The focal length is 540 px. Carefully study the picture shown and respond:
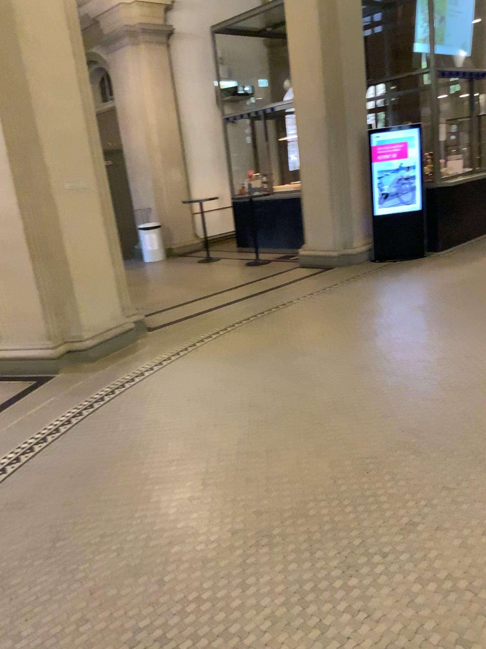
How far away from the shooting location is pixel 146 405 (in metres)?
3.87

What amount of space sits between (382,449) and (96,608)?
1613 mm

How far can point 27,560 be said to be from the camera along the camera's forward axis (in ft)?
7.87

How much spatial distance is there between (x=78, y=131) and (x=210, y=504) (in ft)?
11.8

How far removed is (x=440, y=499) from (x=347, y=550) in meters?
0.54

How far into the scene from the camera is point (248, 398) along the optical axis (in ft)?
12.4

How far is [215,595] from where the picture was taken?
206 cm

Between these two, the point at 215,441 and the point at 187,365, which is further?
the point at 187,365

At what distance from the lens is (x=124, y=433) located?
347 cm

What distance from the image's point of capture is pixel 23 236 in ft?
15.2

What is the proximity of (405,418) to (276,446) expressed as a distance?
31.4 inches

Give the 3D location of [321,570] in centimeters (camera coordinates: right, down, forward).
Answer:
(31, 99, 212)

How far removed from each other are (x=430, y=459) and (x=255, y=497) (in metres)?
0.91

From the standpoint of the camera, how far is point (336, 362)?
420 centimetres

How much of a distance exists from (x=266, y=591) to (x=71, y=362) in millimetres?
3356

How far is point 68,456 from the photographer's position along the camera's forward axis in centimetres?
327

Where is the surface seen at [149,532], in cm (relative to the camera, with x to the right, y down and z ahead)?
(-42, 98, 247)

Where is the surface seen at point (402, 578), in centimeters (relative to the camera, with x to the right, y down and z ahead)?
(60, 98, 203)

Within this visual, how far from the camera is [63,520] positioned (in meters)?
2.66
